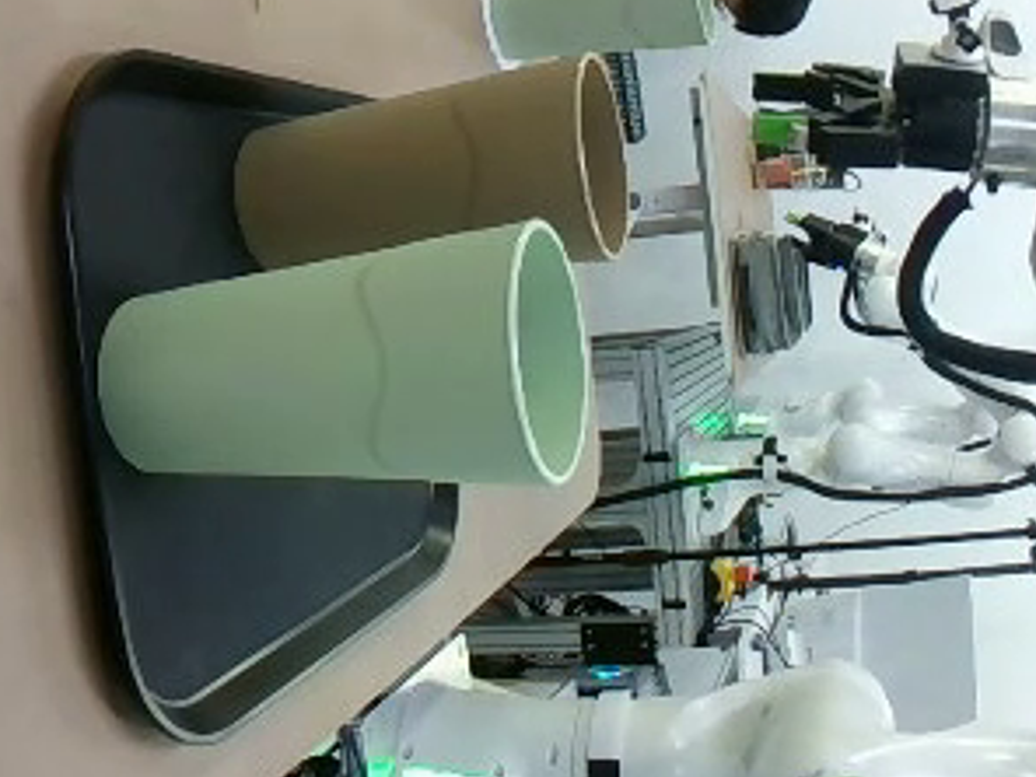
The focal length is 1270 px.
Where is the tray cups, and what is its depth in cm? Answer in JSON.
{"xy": [351, 376], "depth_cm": 39.6}
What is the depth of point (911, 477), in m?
2.278
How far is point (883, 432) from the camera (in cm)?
244.2
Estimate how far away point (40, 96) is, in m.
0.417
